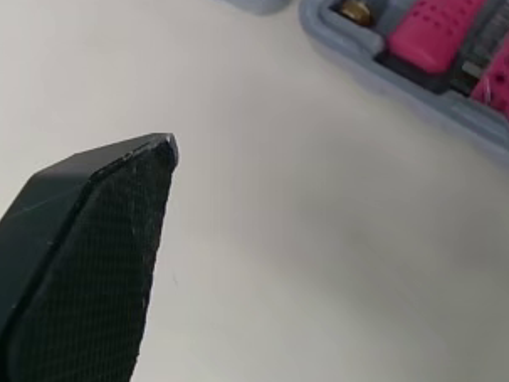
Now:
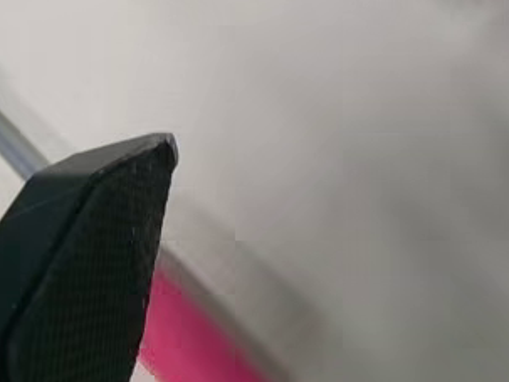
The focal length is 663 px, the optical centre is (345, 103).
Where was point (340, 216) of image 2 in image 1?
hidden
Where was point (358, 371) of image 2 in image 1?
out of view
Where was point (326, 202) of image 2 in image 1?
hidden
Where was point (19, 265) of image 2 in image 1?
on the gripper
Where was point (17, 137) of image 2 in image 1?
out of view
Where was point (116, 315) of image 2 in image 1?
on the gripper
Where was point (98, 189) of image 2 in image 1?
on the gripper
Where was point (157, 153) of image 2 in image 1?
on the gripper
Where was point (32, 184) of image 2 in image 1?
on the gripper
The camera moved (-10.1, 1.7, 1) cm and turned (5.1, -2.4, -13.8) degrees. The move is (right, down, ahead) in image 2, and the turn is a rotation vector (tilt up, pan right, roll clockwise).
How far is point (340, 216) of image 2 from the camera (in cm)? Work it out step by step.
Match in image 1: hidden, so can't triangulate
Depth by eye: about 21.3 cm
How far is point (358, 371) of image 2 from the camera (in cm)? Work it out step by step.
Match in image 1: out of view, so can't triangulate
Depth by eye: about 19.3 cm
